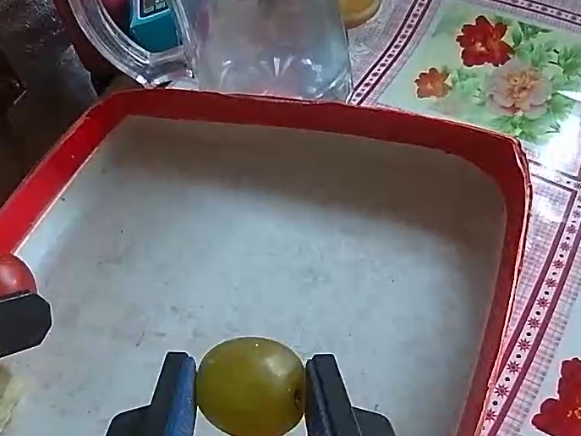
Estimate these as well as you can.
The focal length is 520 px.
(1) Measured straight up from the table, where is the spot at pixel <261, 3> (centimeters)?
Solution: 6.8
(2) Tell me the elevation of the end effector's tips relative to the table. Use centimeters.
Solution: 4.5
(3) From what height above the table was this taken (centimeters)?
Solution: 16.3
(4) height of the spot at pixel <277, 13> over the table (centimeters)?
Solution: 6.1
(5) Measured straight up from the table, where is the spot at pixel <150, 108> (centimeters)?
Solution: 2.5
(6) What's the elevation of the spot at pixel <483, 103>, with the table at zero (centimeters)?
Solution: 0.0
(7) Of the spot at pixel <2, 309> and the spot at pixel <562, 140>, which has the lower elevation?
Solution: spot at pixel <562, 140>
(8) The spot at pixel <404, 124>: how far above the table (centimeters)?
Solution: 2.7
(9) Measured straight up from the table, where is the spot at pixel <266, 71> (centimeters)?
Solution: 3.3
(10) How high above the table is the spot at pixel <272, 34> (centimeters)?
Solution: 5.1
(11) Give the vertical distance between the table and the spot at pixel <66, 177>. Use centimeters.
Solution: 2.2
